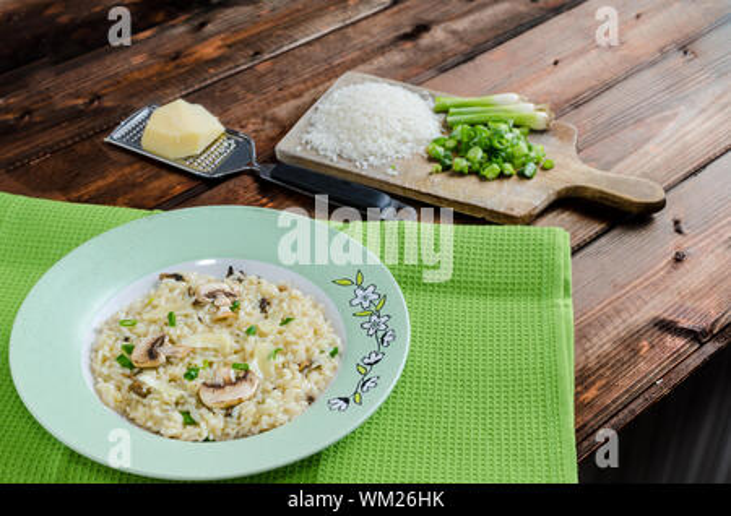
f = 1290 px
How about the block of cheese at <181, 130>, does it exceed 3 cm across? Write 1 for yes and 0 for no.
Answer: 1
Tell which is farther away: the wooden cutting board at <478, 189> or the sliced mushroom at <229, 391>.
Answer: wooden cutting board
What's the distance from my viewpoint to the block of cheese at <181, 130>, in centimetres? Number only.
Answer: 100.3
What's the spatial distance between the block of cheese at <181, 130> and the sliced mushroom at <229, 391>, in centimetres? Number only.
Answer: 29.2
